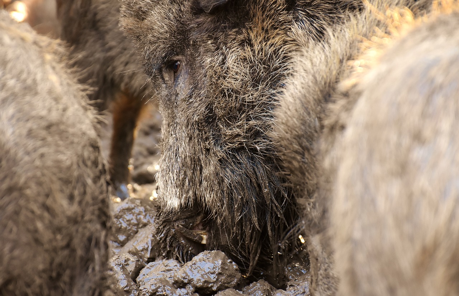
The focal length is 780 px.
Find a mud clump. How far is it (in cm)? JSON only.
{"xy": [209, 272], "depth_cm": 107.6}
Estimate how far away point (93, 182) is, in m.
0.864
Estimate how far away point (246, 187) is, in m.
1.121
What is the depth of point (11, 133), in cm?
79.8
